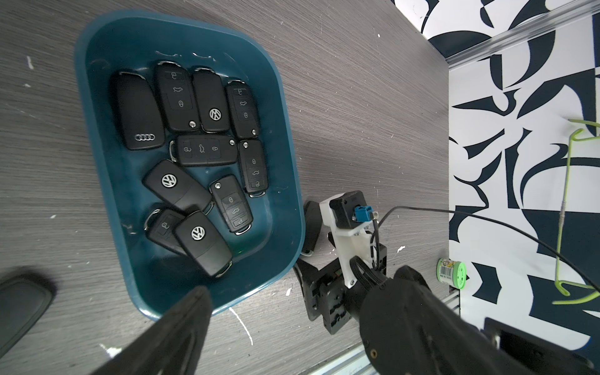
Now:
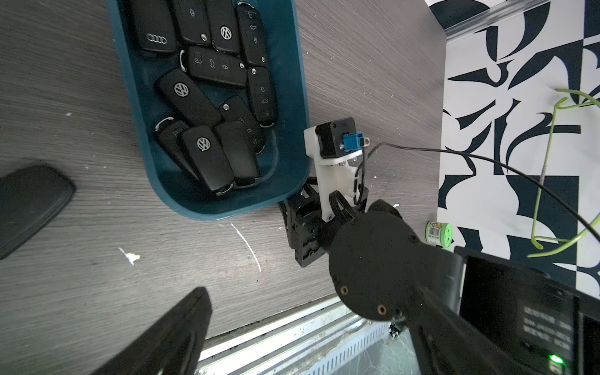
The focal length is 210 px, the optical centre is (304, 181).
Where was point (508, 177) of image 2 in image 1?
[524, 211]
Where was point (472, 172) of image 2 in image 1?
[485, 205]
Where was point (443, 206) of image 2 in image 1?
[455, 239]
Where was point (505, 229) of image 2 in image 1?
[525, 268]
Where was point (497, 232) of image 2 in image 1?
[516, 271]
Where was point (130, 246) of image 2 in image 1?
[112, 340]
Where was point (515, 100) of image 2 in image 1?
[525, 130]
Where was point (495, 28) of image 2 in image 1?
[499, 57]
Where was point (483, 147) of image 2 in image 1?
[495, 178]
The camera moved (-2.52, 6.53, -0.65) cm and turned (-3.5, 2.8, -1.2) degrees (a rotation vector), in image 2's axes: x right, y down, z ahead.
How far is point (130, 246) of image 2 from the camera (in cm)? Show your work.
In image 1: (112, 340)
Lens distortion: small, but non-square pixels can throw off triangulation
Depth ≈ 20.2 cm
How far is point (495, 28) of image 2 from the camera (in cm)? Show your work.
In image 1: (499, 57)
Lens distortion: small, but non-square pixels can throw off triangulation
Depth ≈ 65.5 cm
